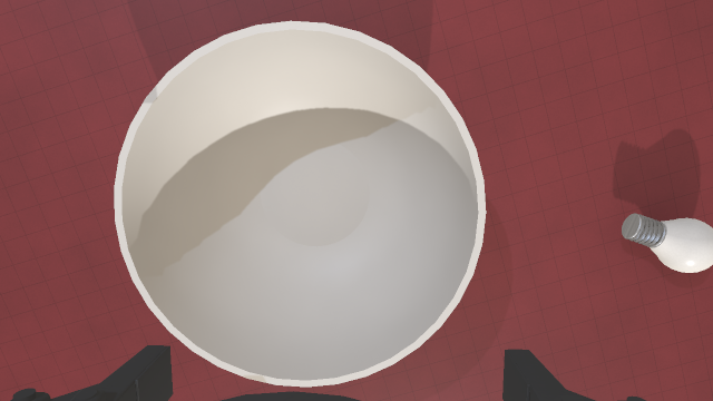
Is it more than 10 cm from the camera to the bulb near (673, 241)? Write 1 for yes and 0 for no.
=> 1
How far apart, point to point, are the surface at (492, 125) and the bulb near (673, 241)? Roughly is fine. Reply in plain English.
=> Somewhere around 10 cm.
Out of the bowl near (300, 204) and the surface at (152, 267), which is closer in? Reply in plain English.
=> That would be the surface at (152, 267).
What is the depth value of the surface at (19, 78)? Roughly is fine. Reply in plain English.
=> 23 cm.
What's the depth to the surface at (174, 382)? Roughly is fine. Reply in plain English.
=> That's 26 cm.
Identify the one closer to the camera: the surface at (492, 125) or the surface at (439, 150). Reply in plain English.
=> Pretty sure it's the surface at (439, 150).
